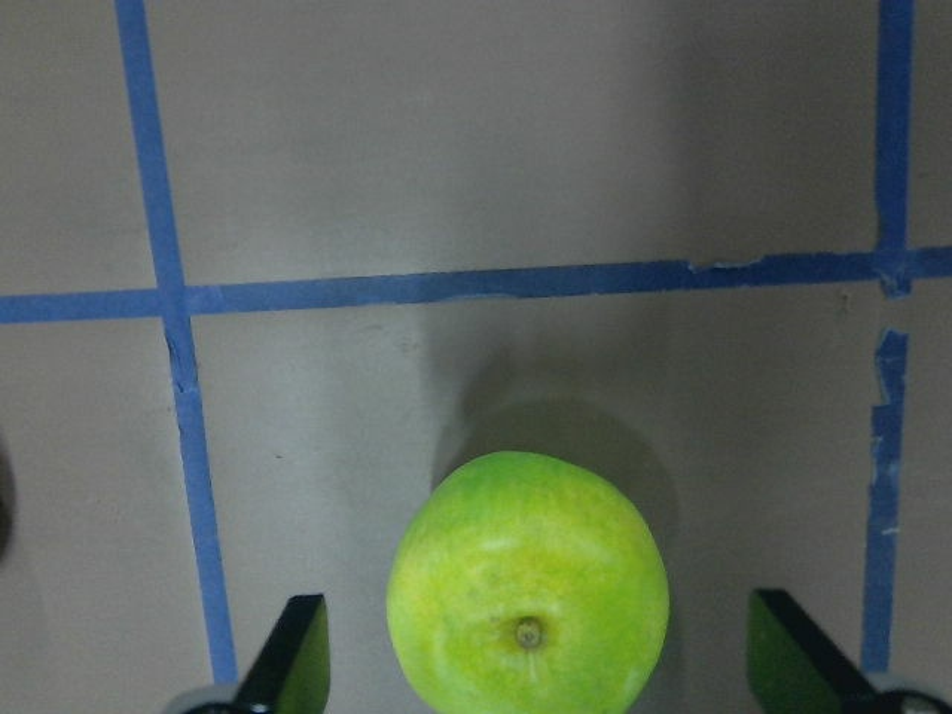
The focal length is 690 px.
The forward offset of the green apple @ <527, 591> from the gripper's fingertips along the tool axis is 0.020 m.
